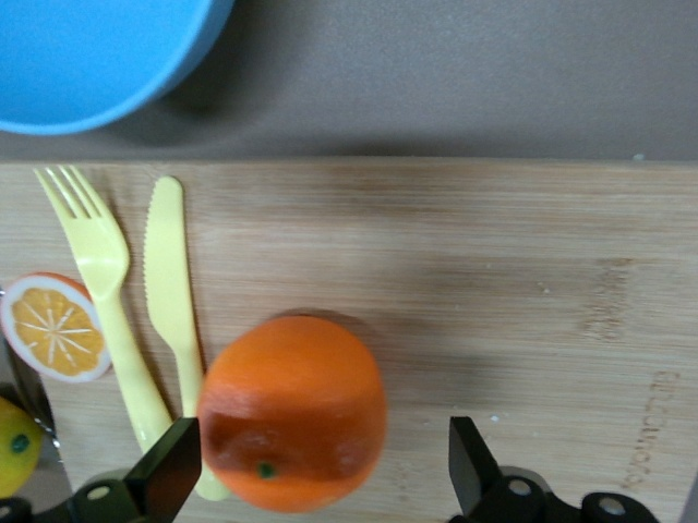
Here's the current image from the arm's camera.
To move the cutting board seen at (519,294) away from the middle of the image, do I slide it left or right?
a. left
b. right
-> b
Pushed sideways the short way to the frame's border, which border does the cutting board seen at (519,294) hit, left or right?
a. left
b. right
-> b
